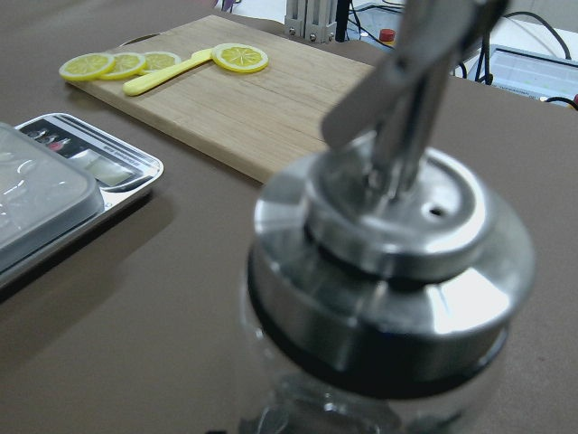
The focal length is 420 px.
What's the distance from my viewpoint to the spot at (x=500, y=222)? Use cm.
That's 19.5 cm.

i need the depth for the spot at (x=205, y=409)
Use cm.
It's about 20.9 cm away.

Say which is more distant from the camera: the spot at (x=86, y=178) or the spot at (x=216, y=188).
The spot at (x=216, y=188) is farther.

what is distance between the spot at (x=199, y=290) and the spot at (x=205, y=409)
Use cm.
They're about 7.4 cm apart.

Tell me how far into the scene the spot at (x=199, y=290) sits, measured from the camera. Use cm.
26.2 cm.

Where along the depth axis is the spot at (x=170, y=245), counting from the camera? Use cm.
It's 28.9 cm away.

